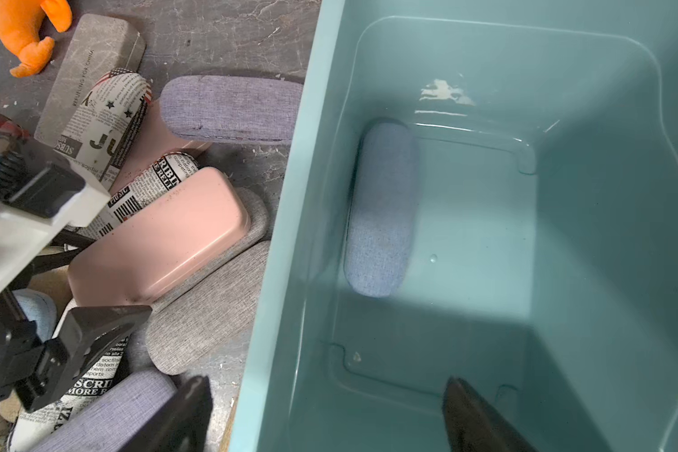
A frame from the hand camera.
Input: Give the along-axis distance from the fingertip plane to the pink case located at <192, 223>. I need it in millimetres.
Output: 178 mm
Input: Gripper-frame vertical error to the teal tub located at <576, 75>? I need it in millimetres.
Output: up 77 mm
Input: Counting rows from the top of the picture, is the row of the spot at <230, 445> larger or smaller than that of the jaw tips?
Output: larger
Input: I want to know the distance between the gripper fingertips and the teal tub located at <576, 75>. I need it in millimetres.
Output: 271 mm
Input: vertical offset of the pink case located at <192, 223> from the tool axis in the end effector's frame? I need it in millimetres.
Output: down 37 mm
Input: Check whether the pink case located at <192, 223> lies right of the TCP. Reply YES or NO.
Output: NO
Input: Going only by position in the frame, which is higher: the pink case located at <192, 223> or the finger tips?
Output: the pink case located at <192, 223>
